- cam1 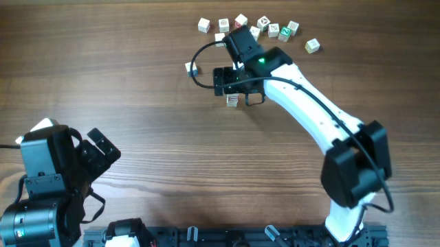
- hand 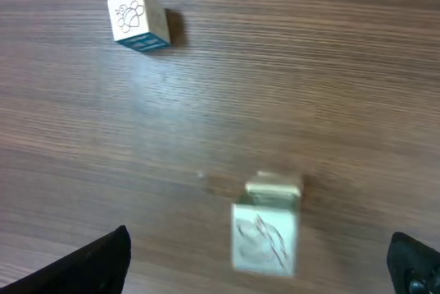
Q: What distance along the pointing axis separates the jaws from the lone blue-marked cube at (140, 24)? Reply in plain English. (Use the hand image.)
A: Approx. 0.136 m.
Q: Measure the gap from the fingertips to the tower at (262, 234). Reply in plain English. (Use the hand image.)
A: 0.027 m from the fingertips.
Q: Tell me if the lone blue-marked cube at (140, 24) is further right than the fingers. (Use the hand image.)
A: No.
